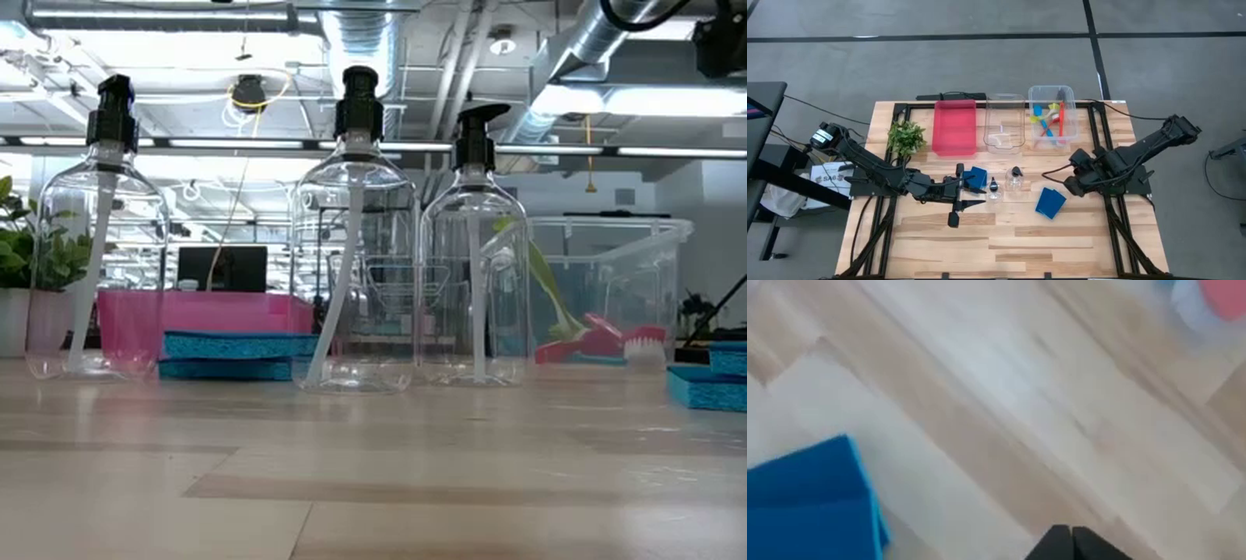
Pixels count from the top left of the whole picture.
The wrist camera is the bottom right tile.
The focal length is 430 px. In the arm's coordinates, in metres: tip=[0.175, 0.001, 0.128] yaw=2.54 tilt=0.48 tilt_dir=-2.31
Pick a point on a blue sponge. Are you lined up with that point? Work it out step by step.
Blue sponge: at (764, 543)
Where the gripper would land: (1031, 531)
Error right in the picture ≈ -0.133 m
Error up in the picture ≈ -0.005 m
Picture right, in the arm's axes = (cos(yaw), sin(yaw)) = (cos(2.54), sin(2.54)) = (-0.824, 0.566)
Picture up, in the arm's axes = (-sin(yaw), cos(yaw)) = (-0.566, -0.824)
Move = error right * picture right + error up * picture up = -0.133 * (-0.824, 0.566) + (-0.005) * (-0.566, -0.824) = (0.112, -0.071) m
New position = tip + move = (0.175, 0.001) + (0.112, -0.071) = (0.287, -0.070) m
Distance to move = sqrt(0.112^2 + (-0.071)^2) = 0.133 m
Lined up (within 0.02 m)? 0.133 >= 0.02, so no
